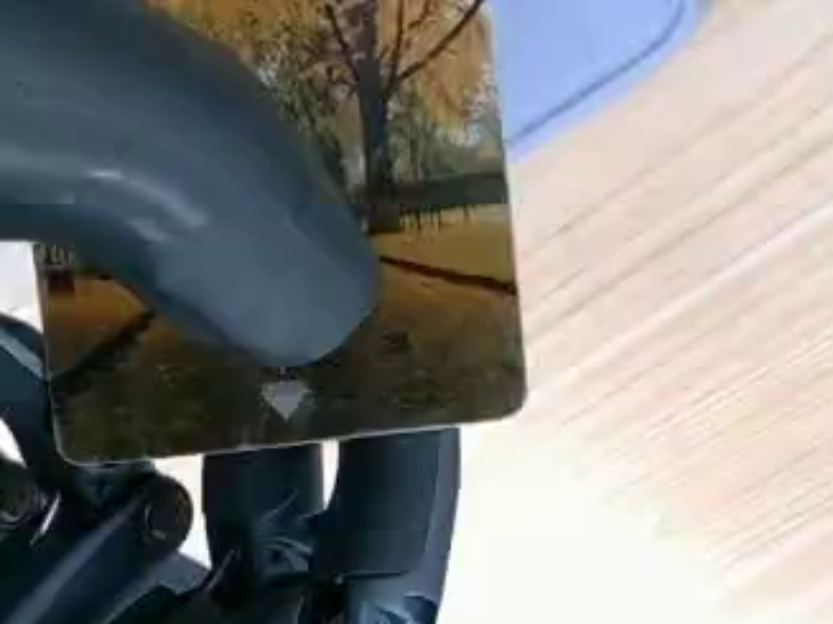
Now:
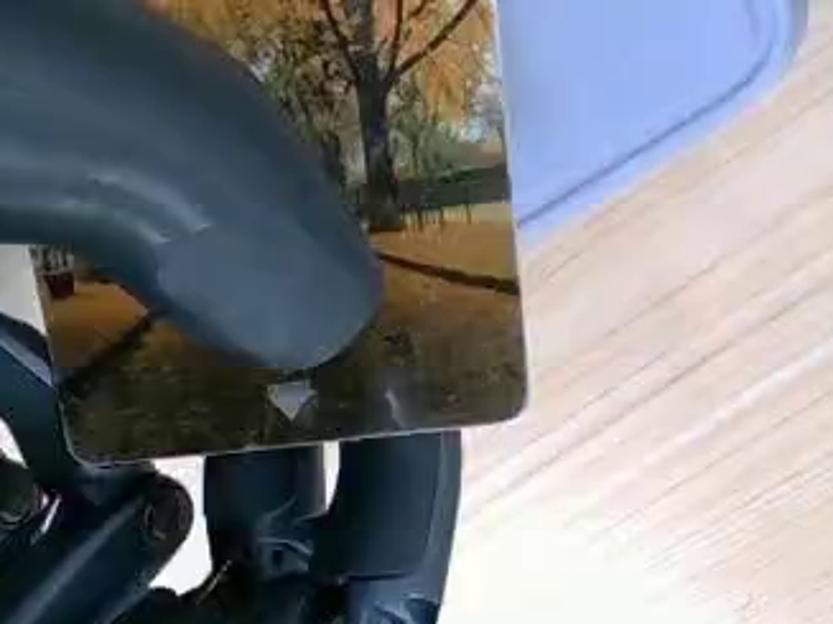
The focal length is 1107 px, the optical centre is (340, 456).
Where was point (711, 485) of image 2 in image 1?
[628, 403]
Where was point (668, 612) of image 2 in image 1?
[592, 528]
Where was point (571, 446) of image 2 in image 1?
hidden
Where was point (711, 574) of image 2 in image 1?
[631, 491]
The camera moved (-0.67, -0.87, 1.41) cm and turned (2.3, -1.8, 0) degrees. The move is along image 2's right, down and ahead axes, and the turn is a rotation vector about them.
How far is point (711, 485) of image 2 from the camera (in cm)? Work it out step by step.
Match in image 1: (628, 403)
Lens distortion: small
Corrected for the turn = (628, 403) rotated by (-2.3, 1.8, 0) degrees = (665, 447)
Shift in x = 665 − 711 = -46 px
Pixels from centre = 665 − 340 = 325 px
Depth = (focal length × move right − pixels from centre × move ahead) / shift = (1107 × (-0.67) − 325 × 1.41) / (-46) = (-741.69 − 458.25) / (-46) = -1199.94 / (-46) = 26.1 cm
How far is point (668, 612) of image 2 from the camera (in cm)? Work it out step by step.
Match in image 1: (592, 528)
Lens distortion: small
Corrected for the turn = (592, 528) rotated by (-2.3, 1.8, 0) degrees = (630, 574)
Shift in x = 630 − 668 = -38 px
Pixels from centre = 630 − 340 = 290 px
Depth = (focal length × move right − pixels from centre × move ahead) / shift = (1107 × (-0.67) − 290 × 1.41) / (-38) = (-741.69 − 408.9) / (-38) = -1150.59 / (-38) = 30.3 cm
